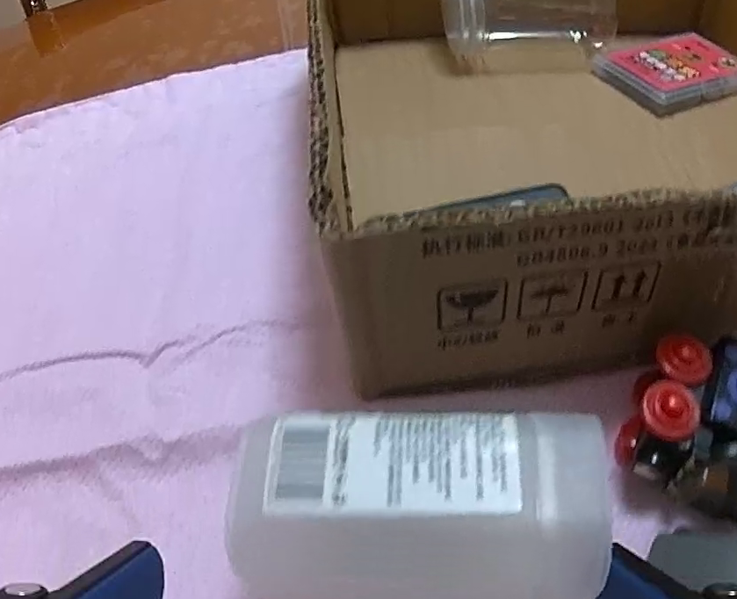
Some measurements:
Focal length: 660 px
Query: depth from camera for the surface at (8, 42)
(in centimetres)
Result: 51.1 cm.
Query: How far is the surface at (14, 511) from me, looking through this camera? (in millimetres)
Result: 200 mm.
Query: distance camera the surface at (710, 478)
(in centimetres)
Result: 15.2 cm.
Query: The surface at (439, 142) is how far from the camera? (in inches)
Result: 11.5 in.
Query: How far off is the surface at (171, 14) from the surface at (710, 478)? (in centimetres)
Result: 49.2 cm.
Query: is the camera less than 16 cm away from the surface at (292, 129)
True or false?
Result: False.
